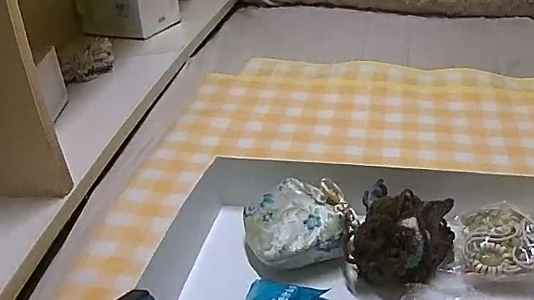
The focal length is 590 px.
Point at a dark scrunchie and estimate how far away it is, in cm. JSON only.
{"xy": [405, 234], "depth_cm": 42.5}
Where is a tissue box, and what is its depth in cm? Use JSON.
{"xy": [127, 2], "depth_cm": 84.9}
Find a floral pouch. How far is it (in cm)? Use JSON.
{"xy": [290, 222], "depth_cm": 44.9}
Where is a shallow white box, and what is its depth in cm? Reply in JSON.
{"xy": [191, 214], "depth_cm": 45.9}
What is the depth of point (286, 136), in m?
0.649
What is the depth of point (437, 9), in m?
1.018
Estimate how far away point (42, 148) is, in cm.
47.7
